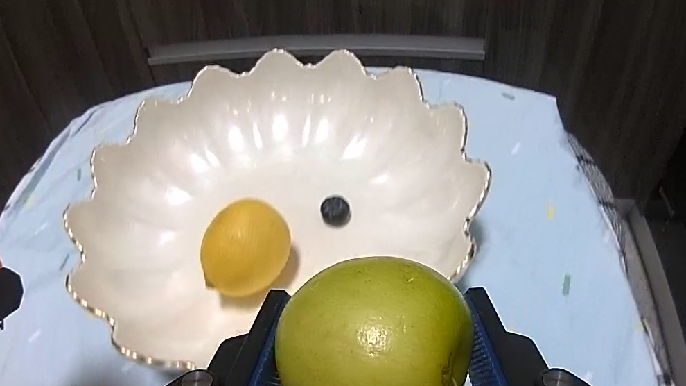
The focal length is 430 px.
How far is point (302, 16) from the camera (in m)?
0.603
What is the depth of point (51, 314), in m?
0.246
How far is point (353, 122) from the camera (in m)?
0.344
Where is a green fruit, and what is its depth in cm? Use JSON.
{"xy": [373, 350], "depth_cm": 7.9}
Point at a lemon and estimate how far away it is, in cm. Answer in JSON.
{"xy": [245, 244], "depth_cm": 23.5}
